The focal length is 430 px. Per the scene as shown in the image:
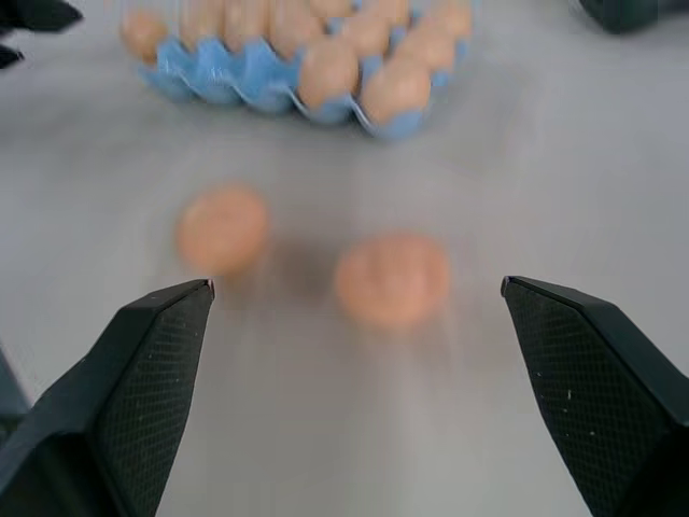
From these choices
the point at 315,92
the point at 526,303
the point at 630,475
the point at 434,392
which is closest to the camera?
the point at 630,475

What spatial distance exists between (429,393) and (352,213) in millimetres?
113

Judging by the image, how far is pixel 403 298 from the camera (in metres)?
0.18

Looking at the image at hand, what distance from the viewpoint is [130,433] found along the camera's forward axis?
0.06 meters

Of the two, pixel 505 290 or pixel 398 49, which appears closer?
pixel 505 290

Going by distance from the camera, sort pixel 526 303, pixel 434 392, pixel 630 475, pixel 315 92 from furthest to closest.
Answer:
pixel 315 92, pixel 434 392, pixel 526 303, pixel 630 475

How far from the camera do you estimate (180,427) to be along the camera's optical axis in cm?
7.9

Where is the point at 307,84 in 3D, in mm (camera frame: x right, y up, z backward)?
(-20, 114, -278)

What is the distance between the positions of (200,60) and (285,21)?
0.249 ft

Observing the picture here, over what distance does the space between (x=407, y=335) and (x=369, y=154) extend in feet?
0.45

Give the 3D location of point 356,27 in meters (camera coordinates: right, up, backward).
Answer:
(0.014, 0.167, -0.306)

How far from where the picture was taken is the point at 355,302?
184 millimetres

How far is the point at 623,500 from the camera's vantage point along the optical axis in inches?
2.43

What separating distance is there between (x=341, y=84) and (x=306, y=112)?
0.103ft

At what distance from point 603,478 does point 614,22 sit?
425mm

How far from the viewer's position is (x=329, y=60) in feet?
0.90

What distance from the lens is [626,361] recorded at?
0.206 ft

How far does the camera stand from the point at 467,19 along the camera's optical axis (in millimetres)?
319

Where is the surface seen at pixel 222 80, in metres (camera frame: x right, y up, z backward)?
(-0.081, 0.126, -0.299)

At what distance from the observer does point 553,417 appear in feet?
0.26

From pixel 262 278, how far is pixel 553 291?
6.21 inches

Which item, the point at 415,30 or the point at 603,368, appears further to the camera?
the point at 415,30

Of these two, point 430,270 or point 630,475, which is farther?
point 430,270
